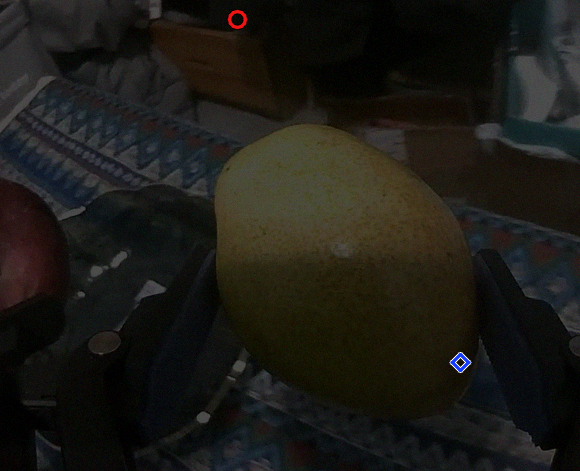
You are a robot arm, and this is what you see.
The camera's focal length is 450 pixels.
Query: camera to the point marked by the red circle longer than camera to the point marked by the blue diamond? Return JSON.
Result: {"estimate": true}
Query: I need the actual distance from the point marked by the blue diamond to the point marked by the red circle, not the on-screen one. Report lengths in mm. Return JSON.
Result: {"estimate_mm": 667}
